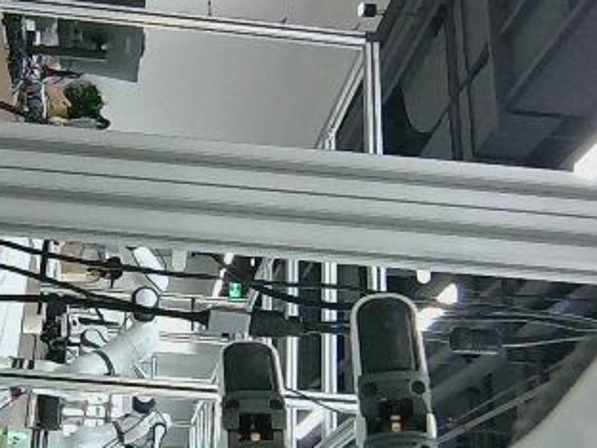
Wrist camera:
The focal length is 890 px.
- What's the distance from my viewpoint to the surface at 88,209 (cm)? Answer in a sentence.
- The depth is 52.3 centimeters.
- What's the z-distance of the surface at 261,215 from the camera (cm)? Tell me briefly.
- 54.2 centimeters from the camera.
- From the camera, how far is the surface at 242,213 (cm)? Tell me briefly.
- 54.0 centimeters.
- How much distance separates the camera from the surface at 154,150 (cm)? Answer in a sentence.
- It's about 54.0 centimeters away.
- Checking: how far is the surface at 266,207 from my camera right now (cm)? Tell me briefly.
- Looks like 54.0 centimeters.
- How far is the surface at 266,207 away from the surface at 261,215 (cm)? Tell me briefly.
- approx 0.6 centimeters
